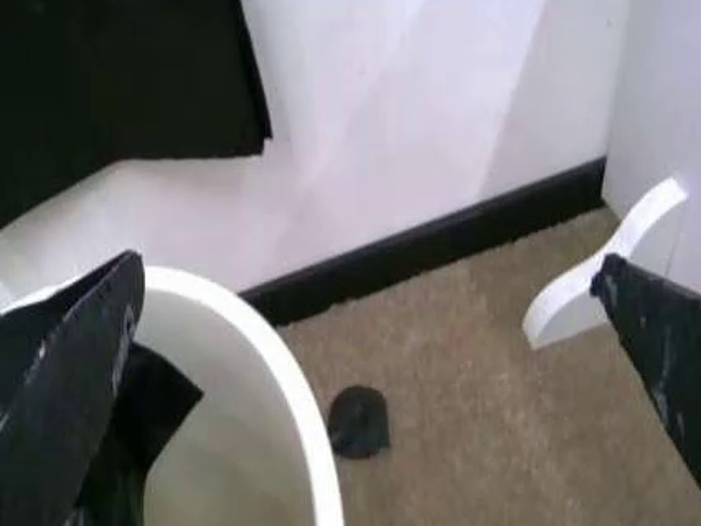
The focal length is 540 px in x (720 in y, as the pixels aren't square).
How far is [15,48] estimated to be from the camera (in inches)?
14.17

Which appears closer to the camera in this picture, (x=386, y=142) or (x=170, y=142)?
(x=170, y=142)

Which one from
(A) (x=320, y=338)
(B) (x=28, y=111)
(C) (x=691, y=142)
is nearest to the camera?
(B) (x=28, y=111)

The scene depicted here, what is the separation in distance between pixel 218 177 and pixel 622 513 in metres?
0.407

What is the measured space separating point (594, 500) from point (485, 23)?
12.54 inches

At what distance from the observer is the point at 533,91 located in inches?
20.95

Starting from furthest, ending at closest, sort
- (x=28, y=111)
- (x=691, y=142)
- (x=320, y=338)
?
(x=320, y=338), (x=691, y=142), (x=28, y=111)

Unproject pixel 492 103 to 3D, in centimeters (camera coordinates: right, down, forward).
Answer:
(13.5, -11.5, 52.6)

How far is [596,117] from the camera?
0.570 m

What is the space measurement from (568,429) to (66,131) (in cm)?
46.8

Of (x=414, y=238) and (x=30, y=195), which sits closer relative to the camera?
(x=30, y=195)

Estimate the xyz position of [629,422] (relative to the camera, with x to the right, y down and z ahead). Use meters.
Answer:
(0.246, 0.107, 0.493)

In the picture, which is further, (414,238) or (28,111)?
(414,238)

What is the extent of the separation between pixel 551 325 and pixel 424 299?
13.0 centimetres

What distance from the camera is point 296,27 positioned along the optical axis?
437 mm

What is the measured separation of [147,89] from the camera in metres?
0.396

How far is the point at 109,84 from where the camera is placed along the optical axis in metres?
0.390

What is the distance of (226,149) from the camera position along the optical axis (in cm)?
42.5

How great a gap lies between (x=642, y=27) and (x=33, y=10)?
1.659 feet

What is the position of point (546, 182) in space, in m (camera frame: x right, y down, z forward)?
(0.212, -0.066, 0.598)

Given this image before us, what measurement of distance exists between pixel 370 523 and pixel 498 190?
0.966 ft

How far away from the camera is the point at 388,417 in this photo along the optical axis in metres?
0.523

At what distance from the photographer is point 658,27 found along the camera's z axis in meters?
0.480
